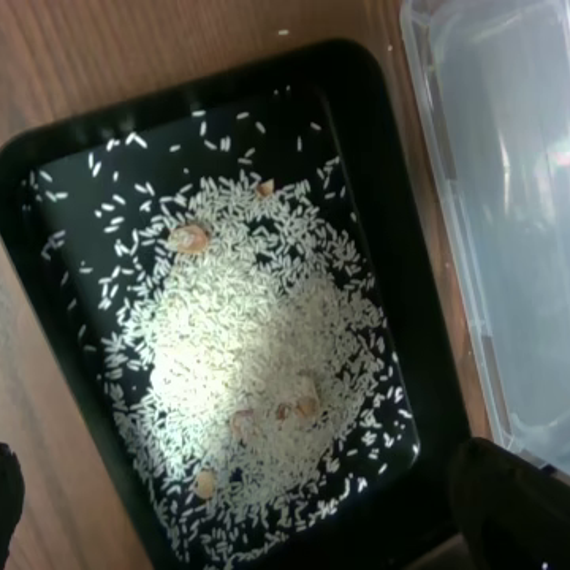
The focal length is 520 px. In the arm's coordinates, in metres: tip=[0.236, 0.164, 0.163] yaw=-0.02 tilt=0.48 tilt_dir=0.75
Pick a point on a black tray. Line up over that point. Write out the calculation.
Black tray: at (388, 524)
Going straight down, the gripper lands at: (110, 309)
Error right in the picture ~ 0.167 m
Error up in the picture ~ -0.145 m
Picture right, in the arm's axes = (cos(yaw), sin(yaw)) = (cos(-0.02), sin(-0.02)) = (1.000, -0.020)
Picture up, in the arm's axes = (-sin(yaw), cos(yaw)) = (0.020, 1.000)
Move = error right * picture right + error up * picture up = 0.167 * (1.000, -0.020) + (-0.145) * (0.020, 1.000) = (0.164, -0.148) m
Target = tip + move = (0.236, 0.164) + (0.164, -0.148) = (0.400, 0.016) m
Length of the move = sqrt(0.164**2 + (-0.148)**2) = 0.221 m
Lined up before the move (within 0.02 m)? 0.221 >= 0.02, so no
